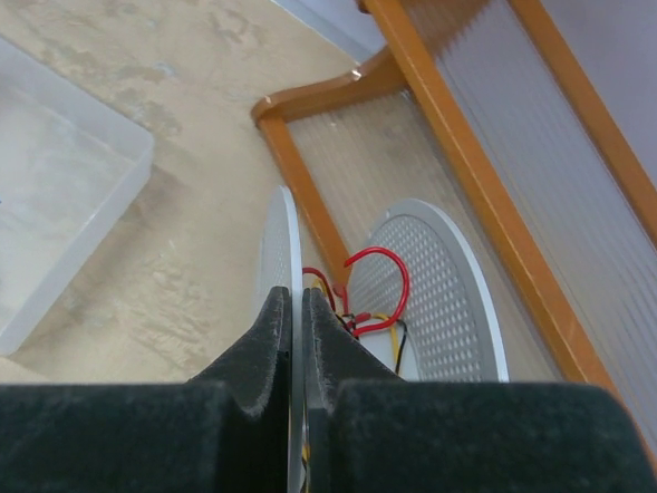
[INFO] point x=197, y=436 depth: 3.2 cm.
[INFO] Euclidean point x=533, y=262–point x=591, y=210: 11.2 cm.
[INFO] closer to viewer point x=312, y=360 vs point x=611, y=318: Point x=312, y=360.
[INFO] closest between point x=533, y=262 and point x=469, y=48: Point x=533, y=262.
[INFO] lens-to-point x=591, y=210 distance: 36.4 cm.
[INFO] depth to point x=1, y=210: 33.2 cm.
